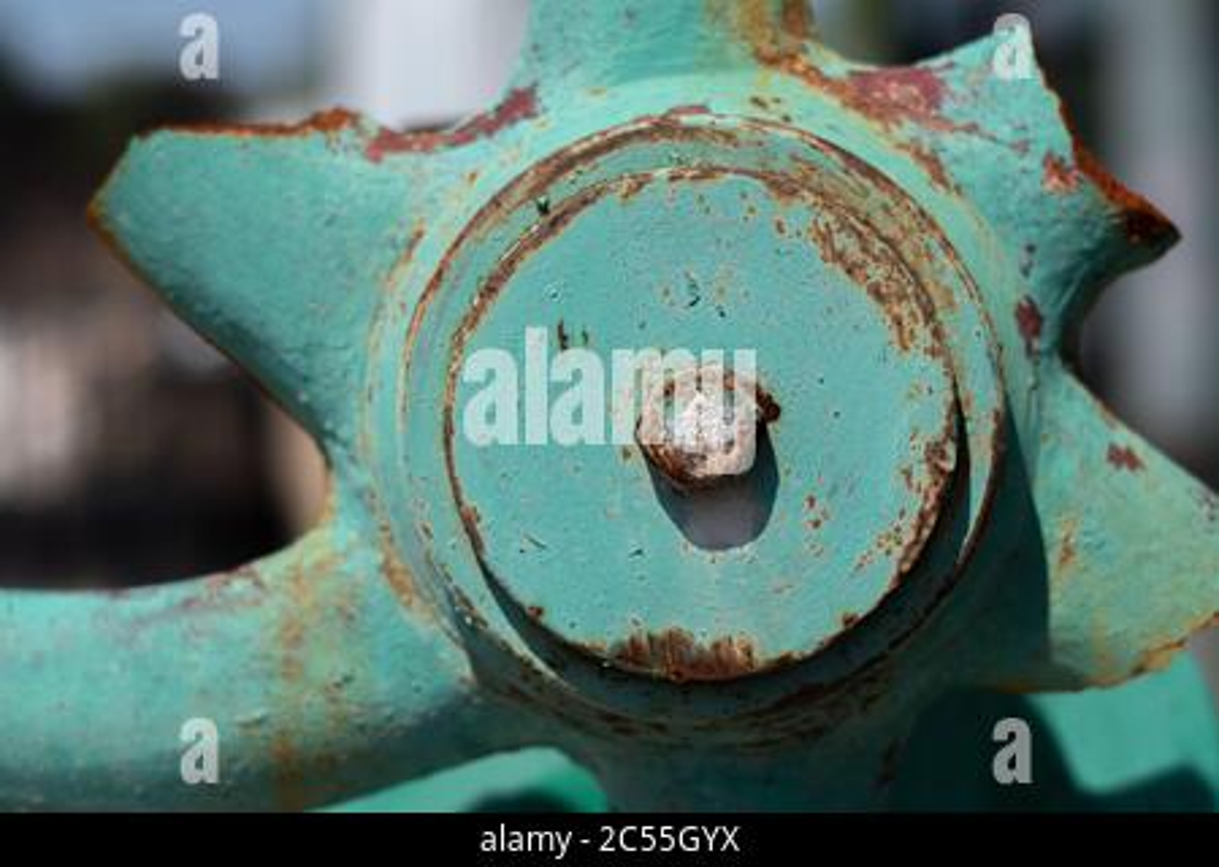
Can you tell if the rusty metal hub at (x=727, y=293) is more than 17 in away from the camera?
Yep.
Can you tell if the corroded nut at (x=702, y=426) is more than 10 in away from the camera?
Yep.
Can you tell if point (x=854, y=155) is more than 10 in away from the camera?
Yep.
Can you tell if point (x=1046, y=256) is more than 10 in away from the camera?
Yep.
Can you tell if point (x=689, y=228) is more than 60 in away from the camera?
Nope.
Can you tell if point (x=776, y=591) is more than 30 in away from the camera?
Nope.
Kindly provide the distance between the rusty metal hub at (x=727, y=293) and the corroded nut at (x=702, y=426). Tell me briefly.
About 1.1 in.
